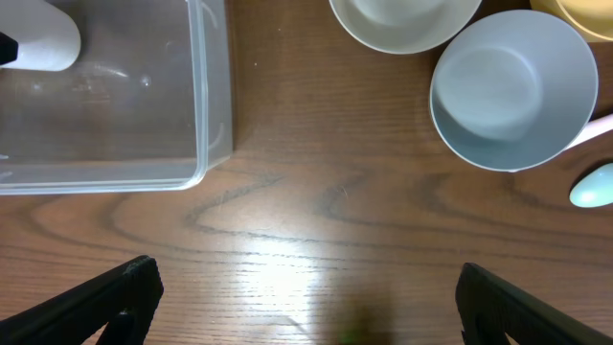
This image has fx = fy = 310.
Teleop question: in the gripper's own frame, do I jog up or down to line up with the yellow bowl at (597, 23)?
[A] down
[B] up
B
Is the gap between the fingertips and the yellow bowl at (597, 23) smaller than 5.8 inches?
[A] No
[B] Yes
A
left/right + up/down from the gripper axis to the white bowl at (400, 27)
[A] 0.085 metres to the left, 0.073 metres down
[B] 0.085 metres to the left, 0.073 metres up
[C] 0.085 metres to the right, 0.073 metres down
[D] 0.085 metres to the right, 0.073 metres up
D
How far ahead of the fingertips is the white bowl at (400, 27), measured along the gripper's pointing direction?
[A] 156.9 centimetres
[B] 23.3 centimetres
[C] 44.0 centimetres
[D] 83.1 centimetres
B
